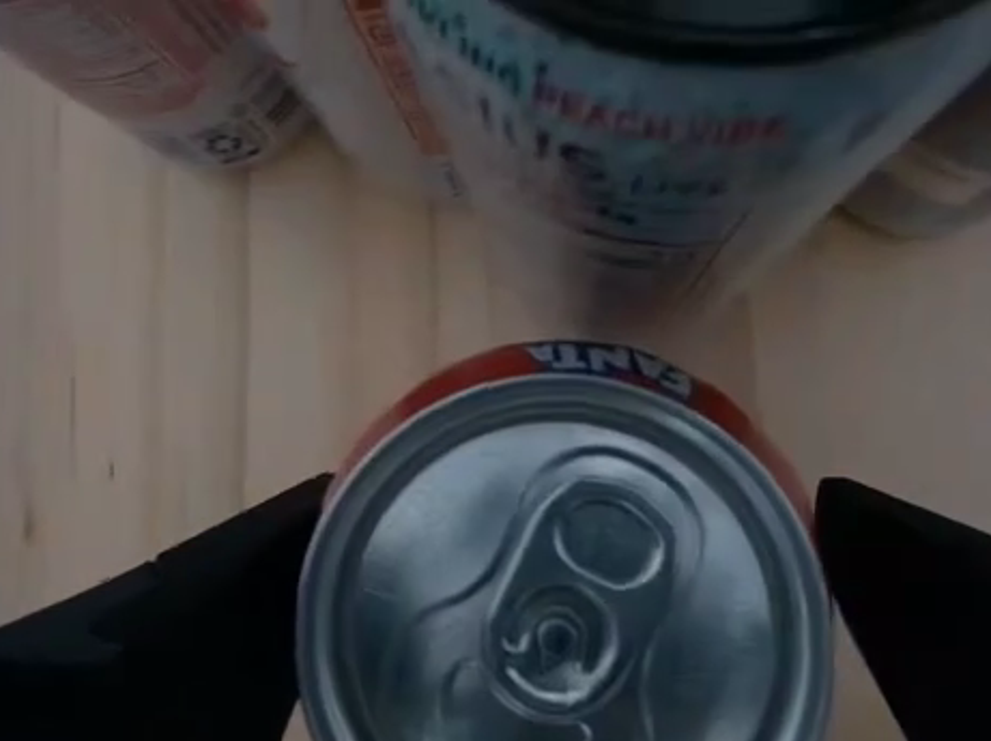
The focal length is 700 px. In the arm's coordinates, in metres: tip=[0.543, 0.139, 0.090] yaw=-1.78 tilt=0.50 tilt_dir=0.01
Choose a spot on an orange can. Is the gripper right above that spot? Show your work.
Orange can: at (566, 589)
Spot straight below the gripper: (591, 511)
Error right in the picture ≈ -0.002 m
Error up in the picture ≈ -0.008 m
Picture right, in the arm's axes = (cos(yaw), sin(yaw)) = (cos(-1.78), sin(-1.78)) = (-0.208, -0.978)
Picture up, in the arm's axes = (-sin(yaw), cos(yaw)) = (0.978, -0.208)
Move = error right * picture right + error up * picture up = -0.002 * (-0.208, -0.978) + (-0.008) * (0.978, -0.208) = (-0.007, 0.004) m
Target = tip + move = (0.543, 0.139) + (-0.007, 0.004) = (0.536, 0.143) m
Length of the move = sqrt((-0.007)^2 + 0.004^2) = 0.008 m
Lined up (within 0.02 m)? 0.008 < 0.02, so yes
